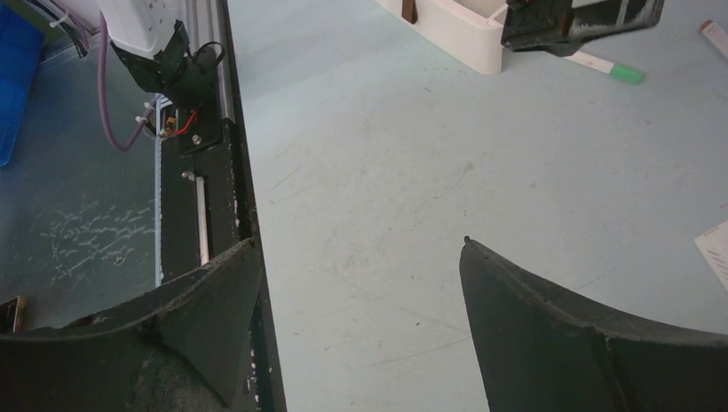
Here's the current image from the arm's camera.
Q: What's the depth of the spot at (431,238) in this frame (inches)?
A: Maybe 16.5 inches.
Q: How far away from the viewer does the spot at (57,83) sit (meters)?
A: The spot at (57,83) sits about 0.737 meters away.
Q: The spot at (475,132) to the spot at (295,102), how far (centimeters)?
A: About 25.8 centimeters apart.
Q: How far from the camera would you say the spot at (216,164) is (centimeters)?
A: Around 54.6 centimeters.
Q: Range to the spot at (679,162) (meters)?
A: Somewhere near 0.376 meters.
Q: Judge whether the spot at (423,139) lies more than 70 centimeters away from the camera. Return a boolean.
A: false
